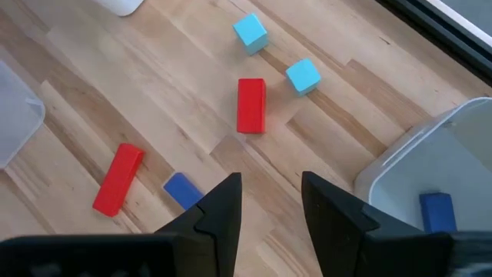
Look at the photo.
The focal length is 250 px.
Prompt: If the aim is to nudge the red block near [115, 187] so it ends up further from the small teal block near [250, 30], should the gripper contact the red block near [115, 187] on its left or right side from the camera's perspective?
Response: Right.

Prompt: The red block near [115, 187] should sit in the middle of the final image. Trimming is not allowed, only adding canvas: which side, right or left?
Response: Left.

